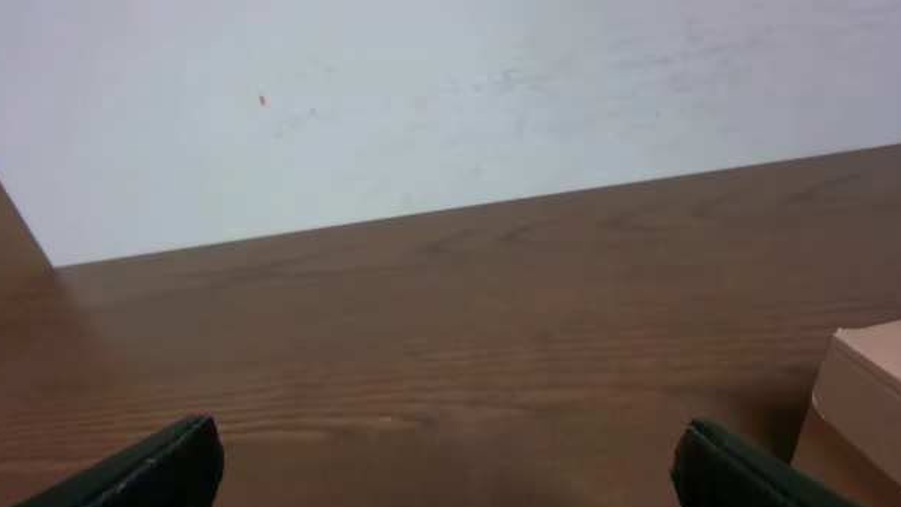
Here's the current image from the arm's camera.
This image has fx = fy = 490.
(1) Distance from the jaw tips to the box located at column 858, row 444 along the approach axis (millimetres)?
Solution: 74 mm
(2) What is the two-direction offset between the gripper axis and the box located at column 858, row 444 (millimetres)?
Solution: Right: 168 mm; down: 76 mm
